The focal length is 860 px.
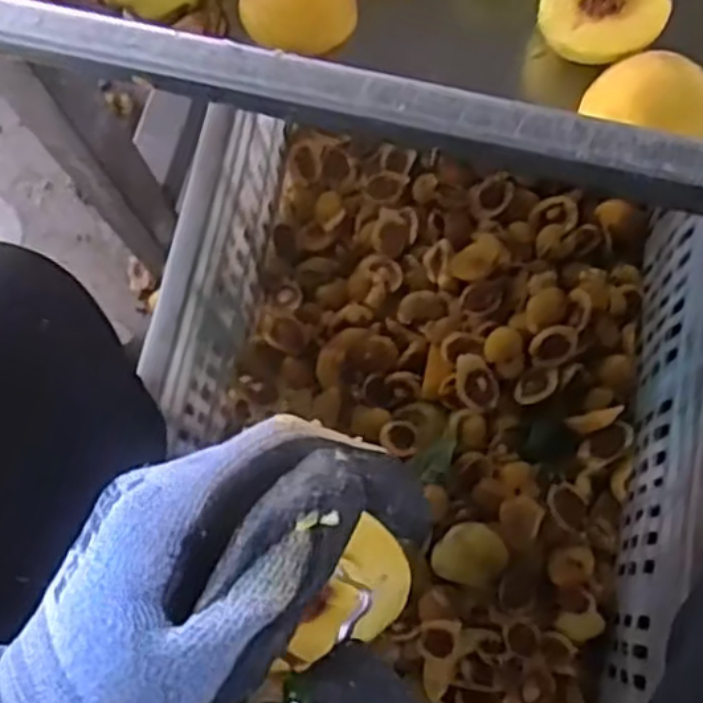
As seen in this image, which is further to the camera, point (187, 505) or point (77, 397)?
point (77, 397)

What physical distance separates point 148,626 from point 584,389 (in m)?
0.489

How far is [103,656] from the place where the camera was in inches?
8.58

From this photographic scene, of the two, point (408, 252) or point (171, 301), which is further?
point (408, 252)

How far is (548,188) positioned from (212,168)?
0.308m

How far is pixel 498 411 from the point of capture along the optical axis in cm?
65.3

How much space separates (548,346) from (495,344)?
4.1 centimetres

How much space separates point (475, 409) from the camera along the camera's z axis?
0.647 meters

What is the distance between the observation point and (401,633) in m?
0.605

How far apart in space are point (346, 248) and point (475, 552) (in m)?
0.284

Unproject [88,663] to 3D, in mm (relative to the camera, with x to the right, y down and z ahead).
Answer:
(-67, 80, 219)

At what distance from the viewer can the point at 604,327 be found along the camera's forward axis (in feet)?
2.169

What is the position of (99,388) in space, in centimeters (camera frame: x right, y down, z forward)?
(-10.3, 1.5, 35.5)

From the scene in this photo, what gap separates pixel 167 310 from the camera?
522 millimetres

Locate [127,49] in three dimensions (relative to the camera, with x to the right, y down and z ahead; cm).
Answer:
(-9.6, -12.9, 37.3)

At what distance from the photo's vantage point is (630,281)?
0.683 meters

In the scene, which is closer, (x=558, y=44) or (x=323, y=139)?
(x=558, y=44)

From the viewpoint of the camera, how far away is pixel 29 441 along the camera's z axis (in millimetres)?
335

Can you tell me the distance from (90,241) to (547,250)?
42.7cm

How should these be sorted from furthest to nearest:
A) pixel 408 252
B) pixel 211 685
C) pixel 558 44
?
pixel 408 252 → pixel 558 44 → pixel 211 685

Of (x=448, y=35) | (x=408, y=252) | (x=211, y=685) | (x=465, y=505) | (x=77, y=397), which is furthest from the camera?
(x=408, y=252)

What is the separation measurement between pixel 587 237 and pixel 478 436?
7.70 inches

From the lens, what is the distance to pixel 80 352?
1.157 feet
